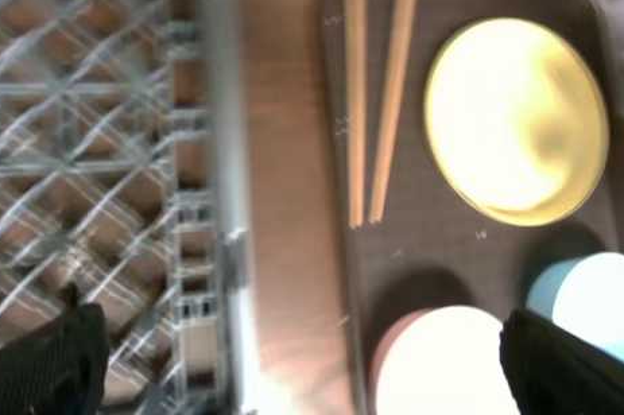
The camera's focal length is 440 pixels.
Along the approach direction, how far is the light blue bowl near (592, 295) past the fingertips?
21.7 centimetres

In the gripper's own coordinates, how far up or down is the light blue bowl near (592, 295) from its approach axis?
Down 18.5 centimetres

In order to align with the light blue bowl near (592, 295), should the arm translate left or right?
Right

